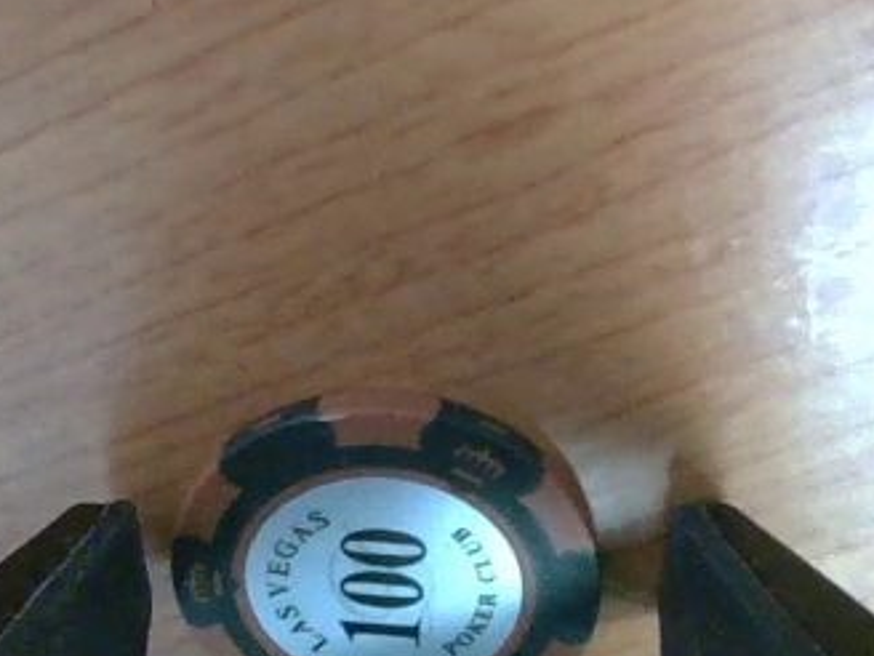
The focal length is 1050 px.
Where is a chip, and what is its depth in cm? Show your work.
Location: (387, 545)
Endpoints: (174, 564), (595, 564)
Size in pixels = 595 - 174 = 421 px
Actual size ≈ 3.8 cm
Depth = focal length * actual size / size in pixels = 1050 * 3.8 / 421 = 9.5 cm
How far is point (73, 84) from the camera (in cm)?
8.1
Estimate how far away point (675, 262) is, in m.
0.084
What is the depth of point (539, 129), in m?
0.080
